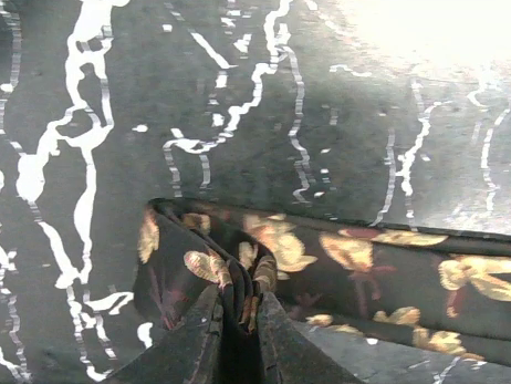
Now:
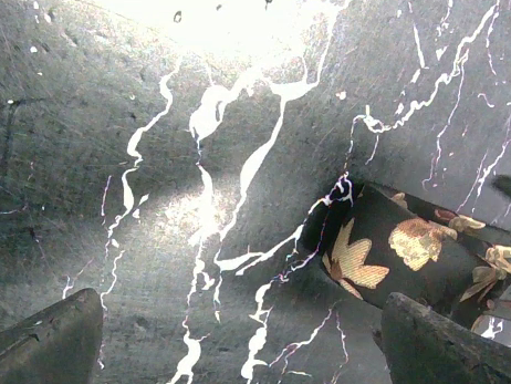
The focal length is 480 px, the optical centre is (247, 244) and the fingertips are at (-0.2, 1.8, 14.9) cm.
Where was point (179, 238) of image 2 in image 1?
[50, 283]
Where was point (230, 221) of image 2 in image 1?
[85, 265]
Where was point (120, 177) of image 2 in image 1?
out of view
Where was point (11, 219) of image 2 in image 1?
out of view
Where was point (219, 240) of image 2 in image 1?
[82, 283]
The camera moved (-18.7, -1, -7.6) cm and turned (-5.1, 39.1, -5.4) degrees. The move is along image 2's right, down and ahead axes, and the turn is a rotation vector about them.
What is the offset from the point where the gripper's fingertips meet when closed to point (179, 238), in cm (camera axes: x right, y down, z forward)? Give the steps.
Same point in image 1: (50, 283)
Lens distortion: small
With the camera's turn undone = (50, 283) rotated by (5.1, -39.1, 5.4) degrees = (-636, 192)
Parallax in x = -636 − 179 = -815 px
Pixels from centre = -636 − 247 = -883 px
Depth = (focal length × move right − pixels from centre × move ahead) ÷ parallax = (480 × (-18.7) − (-883) × (-7.6)) ÷ (-815) = (-8976 − 6710.8) ÷ (-815) = -15686.8 ÷ (-815) = 19.2 cm
Right of the camera = (x − centre x) × depth ÷ focal length = (179 − 247) × 19.2 ÷ 480 = -2.7 cm
Down from the camera = (y − centre y) × depth ÷ focal length = (238 − 244) × 19.2 ÷ 480 = -0.2 cm
From the fingertips = (right, down, depth) − fingertips = (-2.7, -0.2, 19.2) − (-0.2, 1.8, 14.9) = (-2.5, -2.0, 4.3) cm
Would closing now pinch that exact spot? no
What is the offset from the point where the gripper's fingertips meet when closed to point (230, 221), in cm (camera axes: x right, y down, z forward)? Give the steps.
Same point in image 1: (85, 265)
Lens distortion: small
With the camera's turn undone = (85, 265) rotated by (5.1, -39.1, 5.4) degrees = (-515, 168)
Parallax in x = -515 − 230 = -745 px
Pixels from centre = -515 − 247 = -762 px
Depth = (focal length × move right − pixels from centre × move ahead) ÷ parallax = (480 × (-18.7) − (-762) × (-7.6)) ÷ (-745) = (-8976 − 5791.2) ÷ (-745) = -14767.2 ÷ (-745) = 19.8 cm
Right of the camera = (x − centre x) × depth ÷ focal length = (230 − 247) × 19.8 ÷ 480 = -0.7 cm
Down from the camera = (y − centre y) × depth ÷ focal length = (221 − 244) × 19.8 ÷ 480 = -0.9 cm
From the fingertips = (right, down, depth) − fingertips = (-0.7, -0.9, 19.8) − (-0.2, 1.8, 14.9) = (-0.5, -2.7, 4.9) cm
Would closing now pinch that exact spot? no
